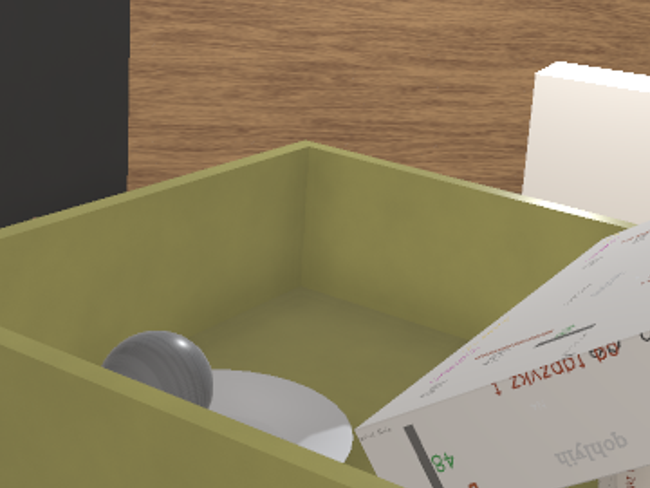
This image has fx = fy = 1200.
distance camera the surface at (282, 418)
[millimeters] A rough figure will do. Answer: Approx. 757mm.
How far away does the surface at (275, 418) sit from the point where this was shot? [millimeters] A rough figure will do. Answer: Approx. 759mm.
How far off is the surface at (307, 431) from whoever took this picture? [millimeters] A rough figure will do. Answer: Approx. 739mm.
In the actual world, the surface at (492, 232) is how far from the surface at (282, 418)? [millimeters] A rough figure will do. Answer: Approx. 214mm.
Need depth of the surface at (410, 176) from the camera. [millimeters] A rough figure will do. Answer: Approx. 893mm.
